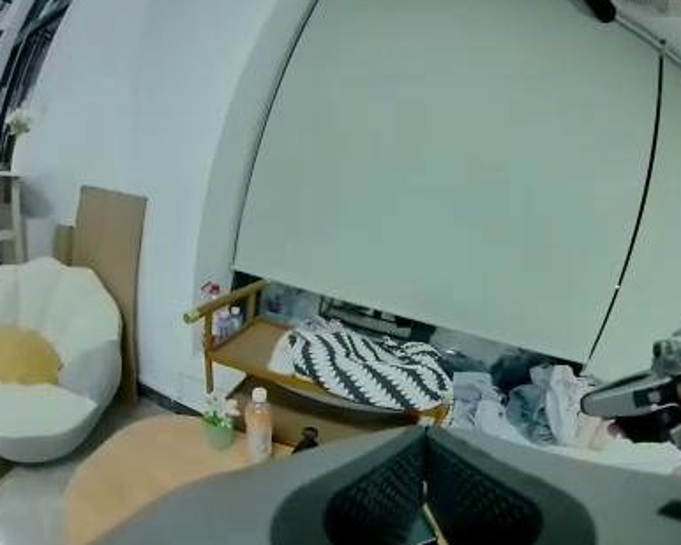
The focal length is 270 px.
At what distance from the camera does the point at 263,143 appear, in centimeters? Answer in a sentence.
The range from the camera to the point at 263,143 is 117.1 cm.
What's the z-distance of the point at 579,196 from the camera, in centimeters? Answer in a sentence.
In camera coordinates, the point at 579,196 has a depth of 81.5 cm.
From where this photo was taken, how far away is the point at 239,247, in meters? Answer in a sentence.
Relative to the camera, the point at 239,247 sits at a depth of 1.259 m.
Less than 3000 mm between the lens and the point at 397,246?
yes
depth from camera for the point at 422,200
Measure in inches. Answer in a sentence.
Looking through the camera, the point at 422,200 is about 39.8 in away.
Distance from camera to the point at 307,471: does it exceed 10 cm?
no
